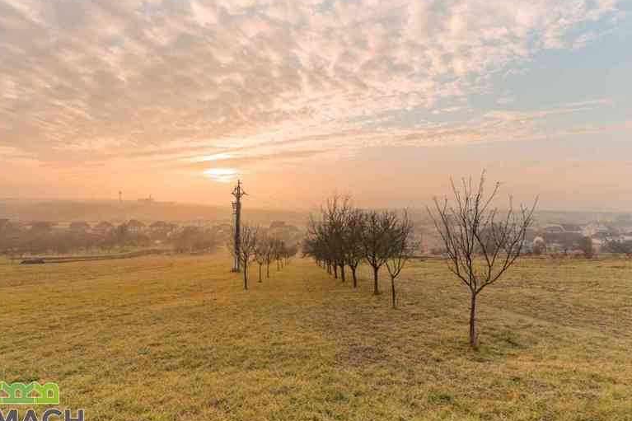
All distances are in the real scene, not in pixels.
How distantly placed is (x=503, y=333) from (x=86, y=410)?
13.2 meters

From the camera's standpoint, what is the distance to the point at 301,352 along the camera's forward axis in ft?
32.3

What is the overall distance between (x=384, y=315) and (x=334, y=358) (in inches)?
241

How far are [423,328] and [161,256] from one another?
68.8 m

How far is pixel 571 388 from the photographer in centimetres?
690

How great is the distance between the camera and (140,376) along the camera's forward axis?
321 inches

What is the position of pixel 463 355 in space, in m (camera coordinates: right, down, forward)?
(4.56, 4.53, 9.44)

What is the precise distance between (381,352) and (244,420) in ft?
17.4

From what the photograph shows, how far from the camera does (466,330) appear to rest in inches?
471

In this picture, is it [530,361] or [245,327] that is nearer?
[530,361]

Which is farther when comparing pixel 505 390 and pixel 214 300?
pixel 214 300

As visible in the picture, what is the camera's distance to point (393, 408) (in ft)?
20.9

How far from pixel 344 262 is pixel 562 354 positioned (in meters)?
18.3

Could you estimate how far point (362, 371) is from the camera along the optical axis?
8312mm

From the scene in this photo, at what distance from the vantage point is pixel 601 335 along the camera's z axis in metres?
11.6

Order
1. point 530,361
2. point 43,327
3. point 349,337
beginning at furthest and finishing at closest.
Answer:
point 43,327 → point 349,337 → point 530,361

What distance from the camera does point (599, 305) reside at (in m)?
16.7

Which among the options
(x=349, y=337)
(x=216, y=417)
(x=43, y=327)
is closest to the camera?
(x=216, y=417)

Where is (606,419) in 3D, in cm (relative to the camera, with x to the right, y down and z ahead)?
(535, 388, 567)

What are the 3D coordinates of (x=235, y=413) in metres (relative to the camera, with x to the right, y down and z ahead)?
(-1.67, 4.20, 6.19)

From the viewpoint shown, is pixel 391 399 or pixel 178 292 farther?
pixel 178 292

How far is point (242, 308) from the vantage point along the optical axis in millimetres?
16865

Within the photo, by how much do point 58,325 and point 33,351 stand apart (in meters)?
4.11
